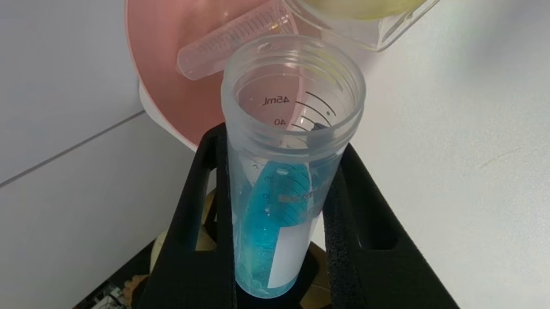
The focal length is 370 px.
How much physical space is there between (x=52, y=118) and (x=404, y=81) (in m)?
0.306

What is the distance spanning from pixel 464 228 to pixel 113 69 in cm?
34.5

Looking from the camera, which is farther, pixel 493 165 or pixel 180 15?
pixel 180 15

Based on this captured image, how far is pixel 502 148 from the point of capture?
0.810 feet

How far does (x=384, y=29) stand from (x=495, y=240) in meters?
0.208

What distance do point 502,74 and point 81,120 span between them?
36.1 cm

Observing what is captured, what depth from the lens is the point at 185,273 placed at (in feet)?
0.239

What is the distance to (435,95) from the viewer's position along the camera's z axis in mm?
254

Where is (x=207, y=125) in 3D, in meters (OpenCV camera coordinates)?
(-0.055, -0.023, 0.293)

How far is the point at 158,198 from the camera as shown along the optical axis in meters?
0.616

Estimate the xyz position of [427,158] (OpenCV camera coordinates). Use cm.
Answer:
(11.0, 0.3, 27.8)

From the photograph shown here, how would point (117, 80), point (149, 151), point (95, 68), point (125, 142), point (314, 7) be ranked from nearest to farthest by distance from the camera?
point (314, 7) → point (95, 68) → point (117, 80) → point (125, 142) → point (149, 151)

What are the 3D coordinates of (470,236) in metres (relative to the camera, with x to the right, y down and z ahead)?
(0.145, 0.061, 0.289)

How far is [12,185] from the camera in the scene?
33.3cm

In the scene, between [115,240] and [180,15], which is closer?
[180,15]

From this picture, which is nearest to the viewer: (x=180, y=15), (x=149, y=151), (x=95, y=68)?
(x=180, y=15)

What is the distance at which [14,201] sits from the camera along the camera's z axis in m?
0.345

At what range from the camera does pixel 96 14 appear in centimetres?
31.0

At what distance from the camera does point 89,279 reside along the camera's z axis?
0.563 metres

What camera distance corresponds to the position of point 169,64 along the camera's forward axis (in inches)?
11.60

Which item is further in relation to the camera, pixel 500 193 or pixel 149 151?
pixel 149 151

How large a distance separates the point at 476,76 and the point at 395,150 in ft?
0.253

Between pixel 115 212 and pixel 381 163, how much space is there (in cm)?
39.7
